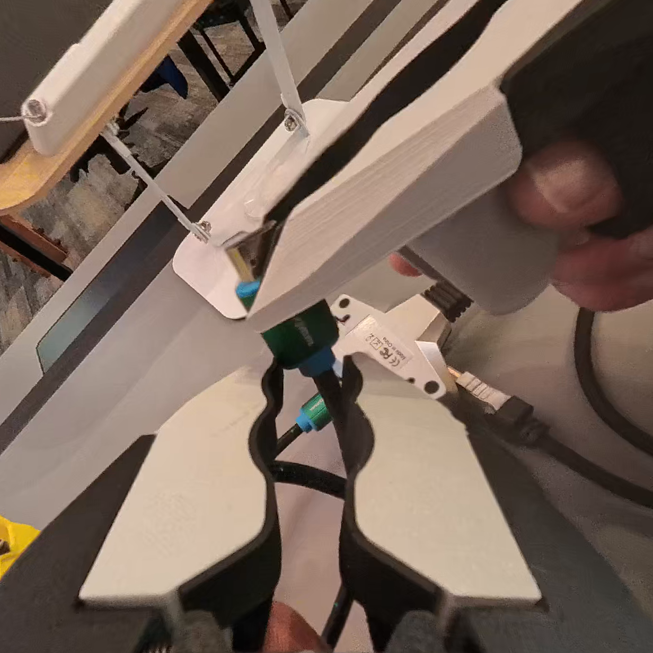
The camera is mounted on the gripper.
the surface at <52, 579> distance from the surface at <572, 225> (inches) ... 4.5
the surface at <20, 562> depth (from camera) (inches) ... 2.4
range the surface at <316, 592> to the surface at <553, 335> (inches) ... 7.3
depth reading for the surface at <553, 335> (inches) ... 9.0
the surface at <316, 592> distance from viewpoint (inches) ... 8.3
the surface at <572, 225> depth estimate (inches) ... 3.7
the surface at <52, 579> depth estimate (inches) ... 2.3
